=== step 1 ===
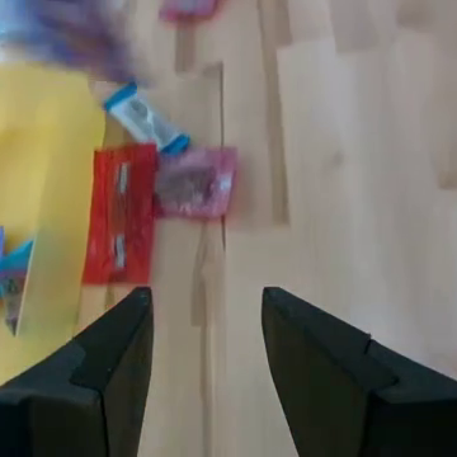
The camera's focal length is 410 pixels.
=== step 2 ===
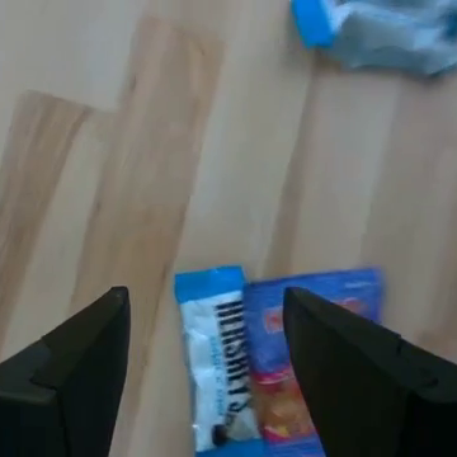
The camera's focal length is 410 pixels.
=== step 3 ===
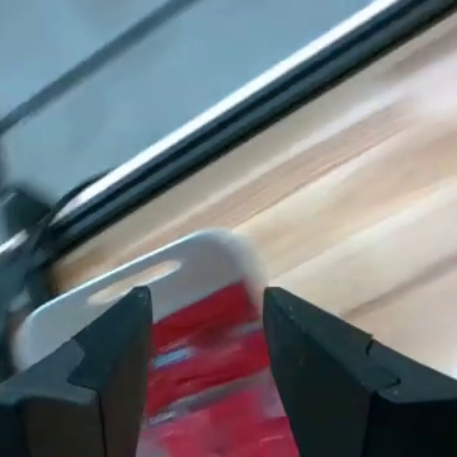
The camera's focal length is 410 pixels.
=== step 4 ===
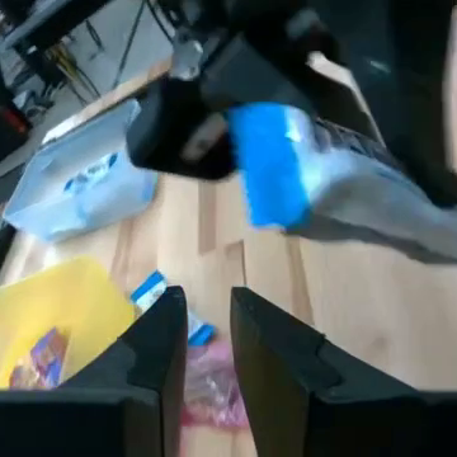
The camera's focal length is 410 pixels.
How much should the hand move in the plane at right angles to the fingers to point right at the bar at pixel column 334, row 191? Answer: Right: 2.5 centimetres / up: 3.4 centimetres.
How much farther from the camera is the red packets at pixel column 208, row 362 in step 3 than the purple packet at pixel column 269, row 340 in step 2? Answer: 6.3 centimetres.
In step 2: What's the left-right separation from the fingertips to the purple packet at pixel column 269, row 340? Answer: Right: 3.7 centimetres.
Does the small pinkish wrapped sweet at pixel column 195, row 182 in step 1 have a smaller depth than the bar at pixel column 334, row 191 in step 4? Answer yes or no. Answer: No.
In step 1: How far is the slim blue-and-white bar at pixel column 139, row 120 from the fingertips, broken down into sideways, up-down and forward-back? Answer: Left: 3.6 centimetres / up: 2.7 centimetres / forward: 24.6 centimetres.
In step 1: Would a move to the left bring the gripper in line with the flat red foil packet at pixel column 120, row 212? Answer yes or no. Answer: Yes.
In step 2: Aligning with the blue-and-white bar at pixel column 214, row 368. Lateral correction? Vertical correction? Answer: Right: 1.0 centimetres / down: 6.9 centimetres.
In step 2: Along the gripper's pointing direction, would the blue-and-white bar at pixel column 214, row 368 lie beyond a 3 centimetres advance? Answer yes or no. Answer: Yes.
